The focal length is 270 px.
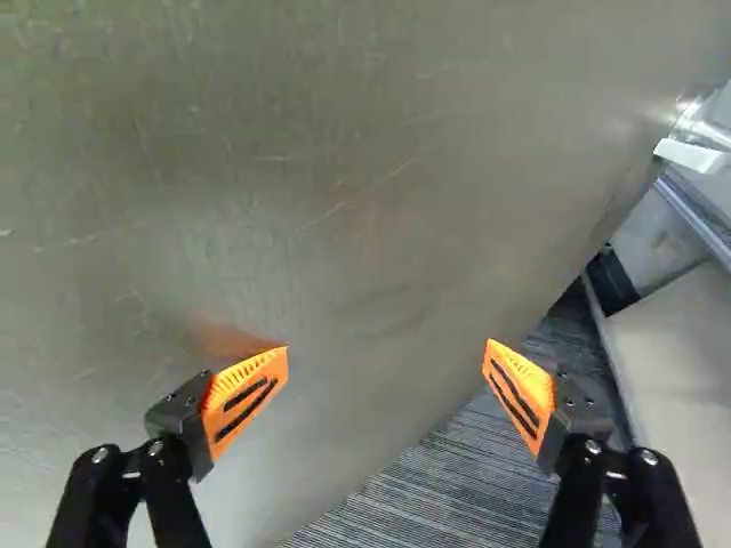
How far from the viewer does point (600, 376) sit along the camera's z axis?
1169 millimetres

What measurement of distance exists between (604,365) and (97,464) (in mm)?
1611

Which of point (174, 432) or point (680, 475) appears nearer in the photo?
point (174, 432)

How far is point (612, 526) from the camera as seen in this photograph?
2.629ft

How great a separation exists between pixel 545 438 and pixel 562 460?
0.038 feet

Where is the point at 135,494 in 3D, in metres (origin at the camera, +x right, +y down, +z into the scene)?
(-0.092, 0.080, 0.100)

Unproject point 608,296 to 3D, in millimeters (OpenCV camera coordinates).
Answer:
(1308, 63, 1515)

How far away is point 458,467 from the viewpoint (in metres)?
0.901

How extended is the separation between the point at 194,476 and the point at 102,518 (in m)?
0.032

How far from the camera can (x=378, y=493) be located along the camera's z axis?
2.748 ft

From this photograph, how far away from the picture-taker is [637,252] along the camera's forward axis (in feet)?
4.845

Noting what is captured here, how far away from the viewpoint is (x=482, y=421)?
100.7 centimetres

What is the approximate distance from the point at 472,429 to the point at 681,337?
82.9 cm

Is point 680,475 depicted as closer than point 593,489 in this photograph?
No

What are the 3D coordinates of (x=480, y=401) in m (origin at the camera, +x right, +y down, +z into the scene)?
(0.406, 0.452, 1.054)

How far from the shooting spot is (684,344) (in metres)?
0.934

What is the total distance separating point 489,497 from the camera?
0.849 m

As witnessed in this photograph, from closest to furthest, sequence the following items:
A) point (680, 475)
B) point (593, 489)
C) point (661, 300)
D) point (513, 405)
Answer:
point (593, 489) → point (513, 405) → point (680, 475) → point (661, 300)

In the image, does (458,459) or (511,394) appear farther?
(458,459)

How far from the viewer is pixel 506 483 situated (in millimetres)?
877

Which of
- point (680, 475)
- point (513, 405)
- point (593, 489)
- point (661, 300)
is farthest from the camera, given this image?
point (661, 300)

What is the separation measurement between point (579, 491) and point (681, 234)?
1.788m

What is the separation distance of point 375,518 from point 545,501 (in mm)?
544
